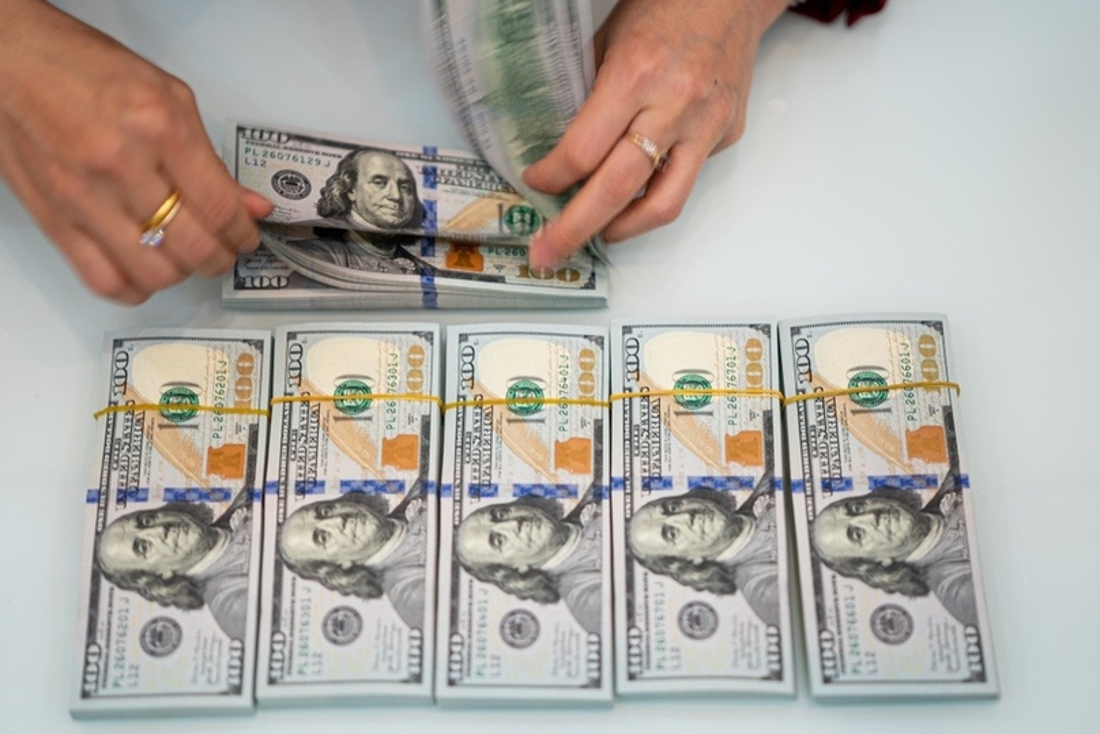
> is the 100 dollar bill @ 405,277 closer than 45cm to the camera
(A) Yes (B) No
(B) No
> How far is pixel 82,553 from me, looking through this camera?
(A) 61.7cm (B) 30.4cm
(A) 61.7cm
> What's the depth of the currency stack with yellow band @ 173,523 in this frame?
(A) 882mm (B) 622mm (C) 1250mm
(B) 622mm
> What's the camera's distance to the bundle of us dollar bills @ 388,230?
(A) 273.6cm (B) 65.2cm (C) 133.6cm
(B) 65.2cm
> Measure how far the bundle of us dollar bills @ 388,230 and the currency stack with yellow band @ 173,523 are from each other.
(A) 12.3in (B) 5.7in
(B) 5.7in
